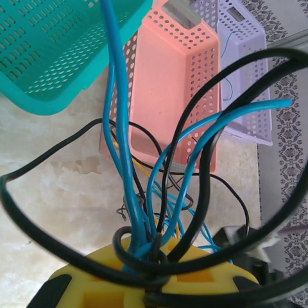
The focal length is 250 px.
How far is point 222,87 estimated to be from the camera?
0.672 metres

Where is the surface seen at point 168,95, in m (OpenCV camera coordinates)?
(0.030, -0.117, 0.510)

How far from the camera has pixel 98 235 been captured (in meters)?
0.369

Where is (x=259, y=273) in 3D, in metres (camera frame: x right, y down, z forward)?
(0.089, 0.101, 0.212)

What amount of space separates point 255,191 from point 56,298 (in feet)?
2.539

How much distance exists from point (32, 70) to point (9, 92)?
0.427ft

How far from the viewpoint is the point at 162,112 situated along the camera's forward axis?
0.491 meters

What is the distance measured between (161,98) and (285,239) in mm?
605

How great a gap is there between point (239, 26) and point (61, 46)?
0.533 m

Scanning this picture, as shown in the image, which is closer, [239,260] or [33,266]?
[239,260]

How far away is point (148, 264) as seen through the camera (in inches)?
2.62

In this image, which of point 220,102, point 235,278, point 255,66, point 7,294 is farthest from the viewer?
point 255,66

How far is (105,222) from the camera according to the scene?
1.246 ft

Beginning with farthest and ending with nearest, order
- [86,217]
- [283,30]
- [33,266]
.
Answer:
[283,30]
[86,217]
[33,266]

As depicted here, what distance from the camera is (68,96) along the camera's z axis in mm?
245

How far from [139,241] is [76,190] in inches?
11.39

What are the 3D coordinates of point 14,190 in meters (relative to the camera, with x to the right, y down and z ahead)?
(-0.167, 0.043, 0.296)

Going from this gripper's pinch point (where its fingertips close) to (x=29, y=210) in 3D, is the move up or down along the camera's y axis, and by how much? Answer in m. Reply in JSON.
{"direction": "down", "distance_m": 0.035}

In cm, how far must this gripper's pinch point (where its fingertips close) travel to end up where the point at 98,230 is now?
29.8

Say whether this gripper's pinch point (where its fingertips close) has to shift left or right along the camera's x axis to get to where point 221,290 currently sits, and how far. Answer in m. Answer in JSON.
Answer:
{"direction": "right", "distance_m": 0.017}

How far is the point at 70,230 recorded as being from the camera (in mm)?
339

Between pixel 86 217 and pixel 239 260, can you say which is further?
pixel 86 217

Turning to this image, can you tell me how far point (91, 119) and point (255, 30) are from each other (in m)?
0.584

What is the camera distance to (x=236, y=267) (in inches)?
2.69

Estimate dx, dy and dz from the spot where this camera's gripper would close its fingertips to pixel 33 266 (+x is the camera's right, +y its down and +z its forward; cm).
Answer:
(-14.6, 10.2, 20.8)

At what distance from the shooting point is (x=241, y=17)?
2.152 feet
